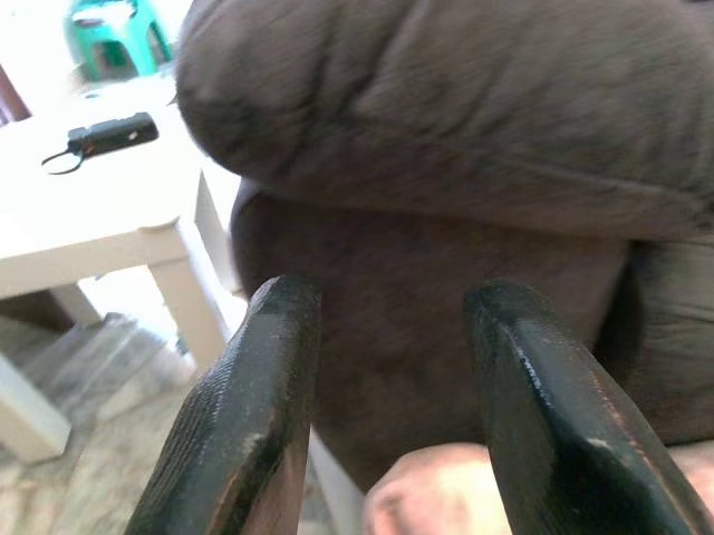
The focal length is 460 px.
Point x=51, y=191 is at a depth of 531 mm.
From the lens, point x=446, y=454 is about 249 mm away.
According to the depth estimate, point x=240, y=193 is 216 mm from the camera.
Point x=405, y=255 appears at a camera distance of 227 mm.
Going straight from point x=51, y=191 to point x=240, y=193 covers 445 mm.
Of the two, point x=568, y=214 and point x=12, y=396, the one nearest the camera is point x=568, y=214.
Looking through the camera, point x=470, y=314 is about 93 mm away.
